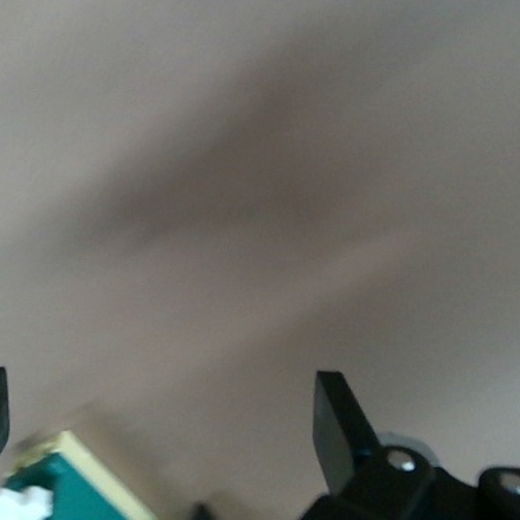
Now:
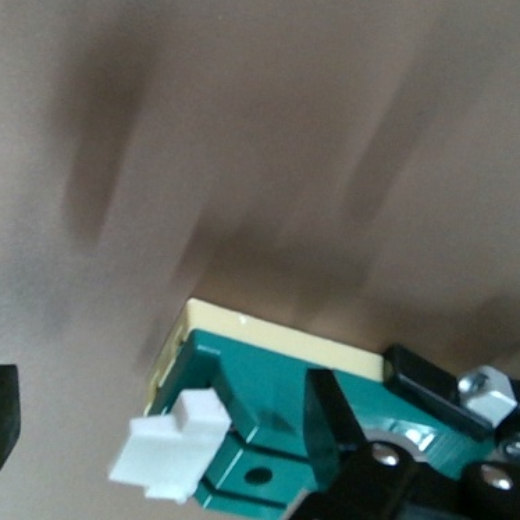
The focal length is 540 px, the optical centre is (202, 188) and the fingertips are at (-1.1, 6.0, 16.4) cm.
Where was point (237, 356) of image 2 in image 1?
[71, 482]
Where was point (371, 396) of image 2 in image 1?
out of view
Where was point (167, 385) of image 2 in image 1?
[27, 470]
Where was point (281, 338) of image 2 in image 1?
[101, 478]
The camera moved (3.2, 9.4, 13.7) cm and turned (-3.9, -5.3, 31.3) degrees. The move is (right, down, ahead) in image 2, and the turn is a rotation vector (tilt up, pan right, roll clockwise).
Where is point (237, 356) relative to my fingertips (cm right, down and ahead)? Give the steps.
In image 1: (71, 482)
Lens distortion: small
Corrected for the turn = (71, 482) rotated by (3.9, 5.3, -31.3) degrees = (278, 447)
Shift in y = 447 − 356 = 91 px
Pixels from centre = 447 − 188 = 259 px
Depth = (focal length × move down − pixels from centre × move ahead) ÷ shift = (540 × 9.4 − 259 × 13.7) ÷ 91 = (5076 − 3548.3) ÷ 91 = 1527.7 ÷ 91 = 16.8 cm
Right of the camera = (x − centre x) × depth ÷ focal length = (237 − 202) × 16.8 ÷ 540 = 1.1 cm
Down from the camera = (y − centre y) × depth ÷ focal length = (356 − 188) × 16.8 ÷ 540 = 5.2 cm
Offset = (right, down, depth) − fingertips = (1.1, 5.2, 16.8) − (-1.1, 6.0, 16.4) = (2.2, -0.8, 0.4) cm
Between the fingers? maybe
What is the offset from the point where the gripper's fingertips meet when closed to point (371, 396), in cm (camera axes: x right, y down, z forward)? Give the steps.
In image 1: out of view, so can't triangulate
Estimated depth ≈ 17.7 cm
Right of the camera = (x − centre x) × depth ÷ focal length = (371 − 202) × 17.7 ÷ 540 = 5.5 cm
Down from the camera = (y − centre y) × depth ÷ focal length = (396 − 188) × 17.7 ÷ 540 = 6.8 cm
Offset = (right, down, depth) − fingertips = (5.5, 6.8, 17.7) − (-1.1, 6.0, 16.4) = (6.6, 0.8, 1.3) cm
Between the fingers? no
